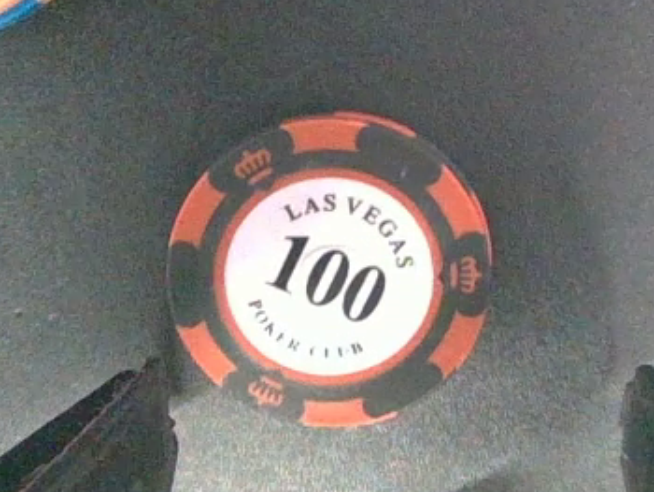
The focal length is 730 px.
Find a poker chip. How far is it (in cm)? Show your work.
Pixel: (333, 253)
Edge pixels: (169, 270), (490, 270)
Apparent size = 490 - 169 = 321 px
Physical size ≈ 3.9 cm
Depth = focal length × physical size / apparent size = 730 × 3.9 / 321 = 8.9 cm
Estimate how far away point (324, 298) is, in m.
0.089
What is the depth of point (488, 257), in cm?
8.9
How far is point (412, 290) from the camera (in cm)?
8.9
